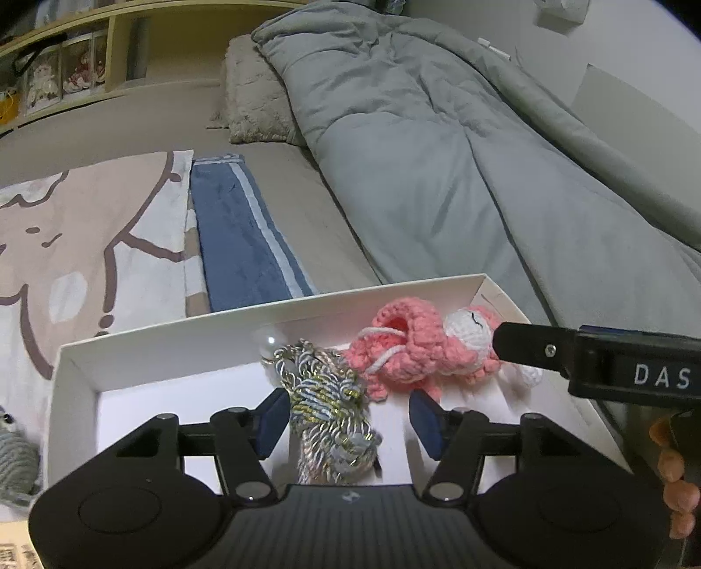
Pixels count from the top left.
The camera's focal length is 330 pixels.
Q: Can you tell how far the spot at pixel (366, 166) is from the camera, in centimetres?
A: The camera is 34.9 cm from the spot at pixel (366, 166).
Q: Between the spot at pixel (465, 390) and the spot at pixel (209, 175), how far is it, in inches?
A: 14.8 in
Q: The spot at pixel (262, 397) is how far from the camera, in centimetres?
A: Estimated at 19.3 cm.
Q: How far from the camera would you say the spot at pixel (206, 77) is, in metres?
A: Roughly 0.713 m.
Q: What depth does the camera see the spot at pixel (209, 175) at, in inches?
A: Roughly 14.0 in.
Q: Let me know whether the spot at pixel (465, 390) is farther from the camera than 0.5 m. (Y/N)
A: N
